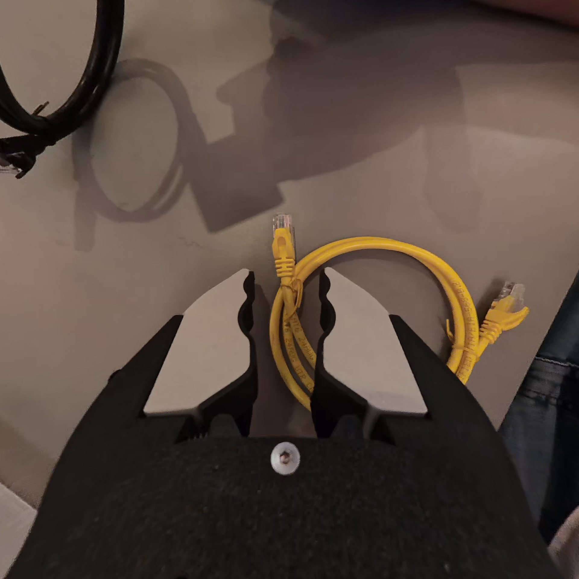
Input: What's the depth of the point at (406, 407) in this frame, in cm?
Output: about 6.2 cm
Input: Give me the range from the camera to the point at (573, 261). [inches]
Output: about 6.2 in
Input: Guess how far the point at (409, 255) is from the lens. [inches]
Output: about 6.2 in
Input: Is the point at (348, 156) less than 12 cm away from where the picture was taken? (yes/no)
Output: no
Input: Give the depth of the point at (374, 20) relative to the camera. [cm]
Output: about 18.0 cm
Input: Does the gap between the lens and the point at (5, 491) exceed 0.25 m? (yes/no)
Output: no
